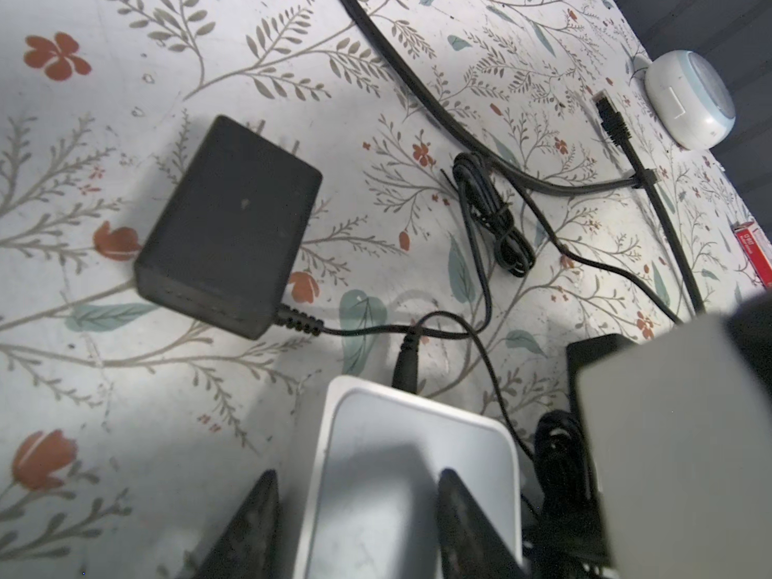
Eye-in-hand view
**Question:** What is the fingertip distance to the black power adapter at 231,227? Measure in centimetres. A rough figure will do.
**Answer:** 7 centimetres.

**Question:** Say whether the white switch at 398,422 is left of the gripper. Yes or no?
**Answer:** No.

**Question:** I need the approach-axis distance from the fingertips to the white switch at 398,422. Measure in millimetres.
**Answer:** 11 millimetres.

